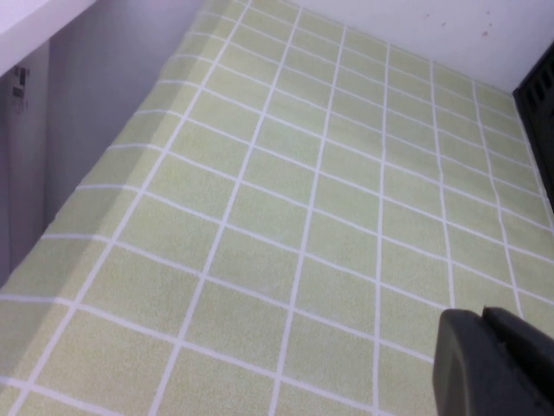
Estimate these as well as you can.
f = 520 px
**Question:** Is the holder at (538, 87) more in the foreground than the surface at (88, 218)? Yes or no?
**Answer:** No.

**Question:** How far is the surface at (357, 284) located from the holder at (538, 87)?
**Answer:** 0.354 meters.

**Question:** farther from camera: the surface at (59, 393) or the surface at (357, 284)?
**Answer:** The surface at (357, 284).

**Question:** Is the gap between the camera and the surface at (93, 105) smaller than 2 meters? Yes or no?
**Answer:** Yes.

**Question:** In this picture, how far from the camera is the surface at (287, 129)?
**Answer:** 0.379 meters.

